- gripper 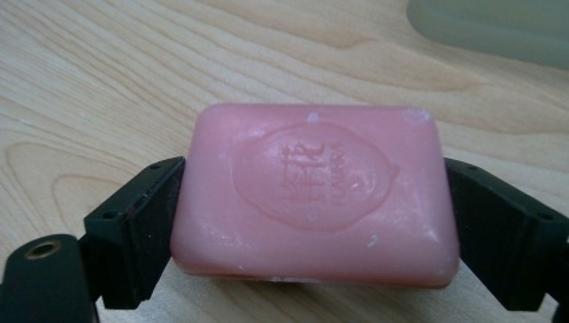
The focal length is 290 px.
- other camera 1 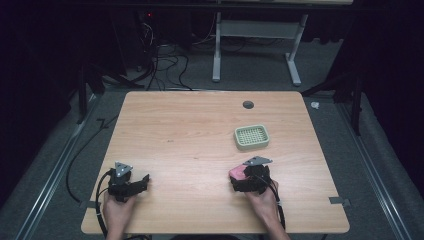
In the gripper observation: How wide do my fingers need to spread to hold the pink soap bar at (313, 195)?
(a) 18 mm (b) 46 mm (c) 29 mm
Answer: b
